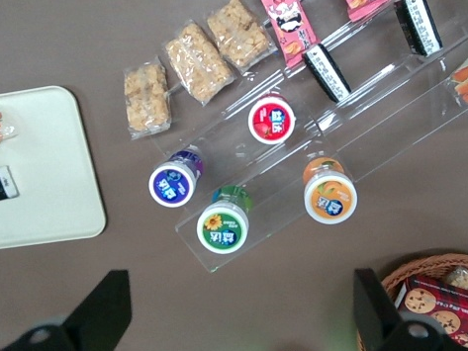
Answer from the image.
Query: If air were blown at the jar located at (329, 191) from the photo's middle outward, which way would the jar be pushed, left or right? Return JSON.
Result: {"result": "right"}
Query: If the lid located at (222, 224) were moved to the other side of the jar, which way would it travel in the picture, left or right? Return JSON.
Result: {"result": "right"}
